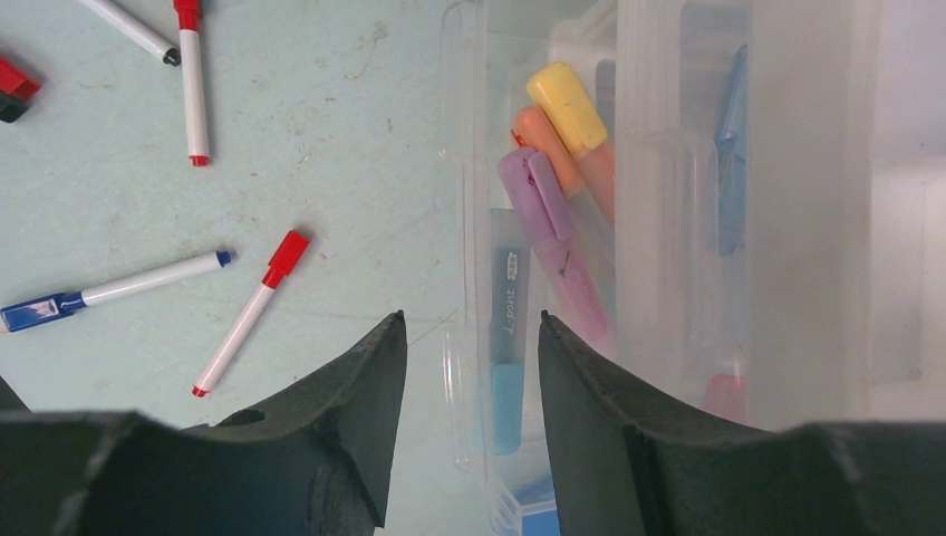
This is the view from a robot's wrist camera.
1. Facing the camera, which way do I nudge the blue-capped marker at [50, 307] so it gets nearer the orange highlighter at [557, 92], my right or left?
left
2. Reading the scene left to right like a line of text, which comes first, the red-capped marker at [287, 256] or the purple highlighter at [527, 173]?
the red-capped marker
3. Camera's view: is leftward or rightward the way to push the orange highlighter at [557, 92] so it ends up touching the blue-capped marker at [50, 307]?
leftward
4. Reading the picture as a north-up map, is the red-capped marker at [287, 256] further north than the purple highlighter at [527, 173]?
no
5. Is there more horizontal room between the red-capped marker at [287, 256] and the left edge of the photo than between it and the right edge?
no
